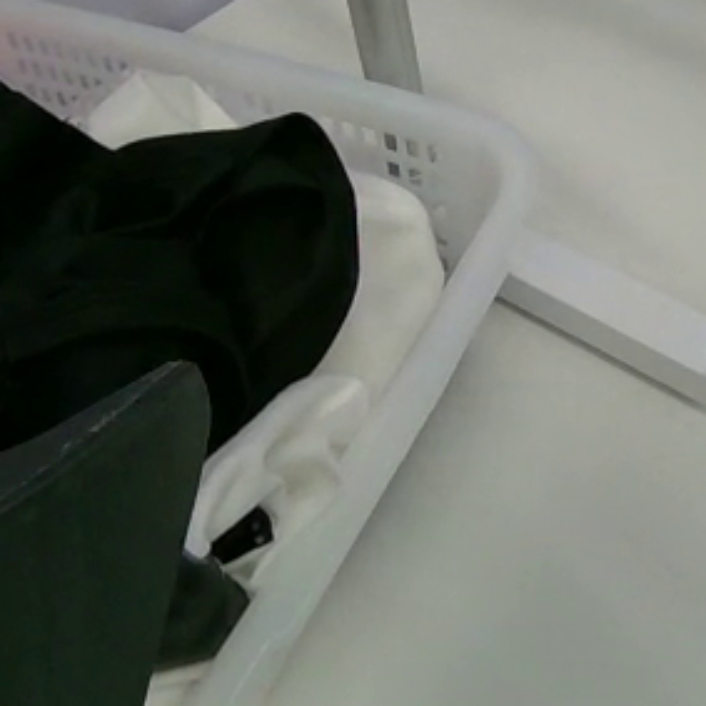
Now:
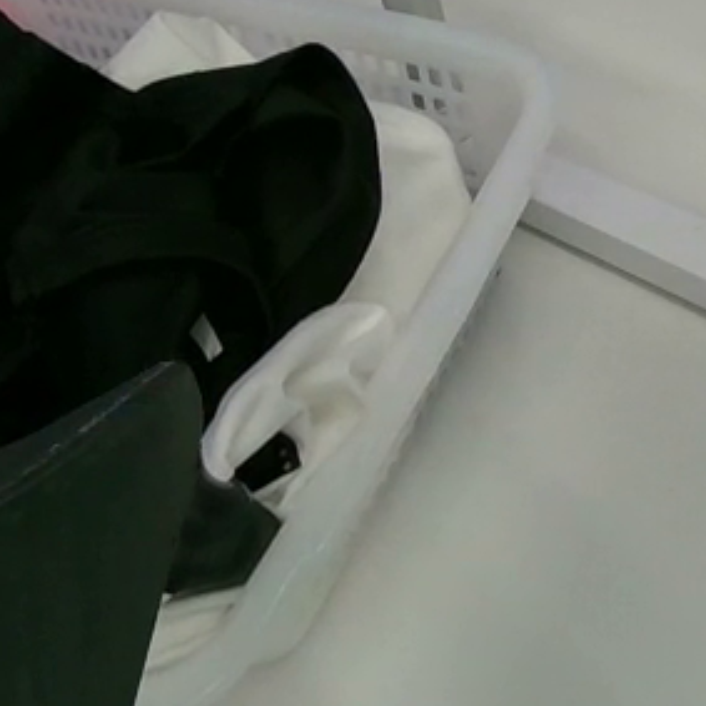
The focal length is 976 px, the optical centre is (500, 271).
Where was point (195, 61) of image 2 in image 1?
[174, 121]
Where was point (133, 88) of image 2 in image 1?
[112, 147]
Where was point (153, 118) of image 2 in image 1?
[137, 182]
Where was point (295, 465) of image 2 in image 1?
[268, 539]
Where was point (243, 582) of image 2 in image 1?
[211, 657]
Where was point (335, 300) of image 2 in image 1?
[311, 372]
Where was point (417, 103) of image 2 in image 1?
[393, 172]
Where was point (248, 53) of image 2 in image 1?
[227, 116]
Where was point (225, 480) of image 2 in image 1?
[201, 556]
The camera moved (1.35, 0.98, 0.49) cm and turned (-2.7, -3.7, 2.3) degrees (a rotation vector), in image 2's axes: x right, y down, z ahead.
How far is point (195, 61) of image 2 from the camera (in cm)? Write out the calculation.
Same point in image 1: (174, 121)
Lens distortion: small
Corrected for the turn = (174, 121) rotated by (2.7, 3.7, -2.3) degrees = (234, 89)
Parallax in x = 234 − 195 = 39 px
Pixels from centre = 234 − 500 = -266 px
Depth = (focal length × move right − pixels from centre × move ahead) ÷ parallax = (976 × 1.35 − (-266) × 0.49) ÷ 39 = (1317.6 − (-130.34)) ÷ 39 = 1447.94 ÷ 39 = 37.1 cm
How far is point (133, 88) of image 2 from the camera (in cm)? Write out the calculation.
Same point in image 1: (112, 147)
Lens distortion: small
Corrected for the turn = (112, 147) rotated by (2.7, 3.7, -2.3) degrees = (176, 118)
Parallax in x = 176 − 133 = 43 px
Pixels from centre = 176 − 500 = -324 px
Depth = (focal length × move right − pixels from centre × move ahead) ÷ parallax = (976 × 1.35 − (-324) × 0.49) ÷ 43 = (1317.6 − (-158.76)) ÷ 43 = 1476.36 ÷ 43 = 34.3 cm
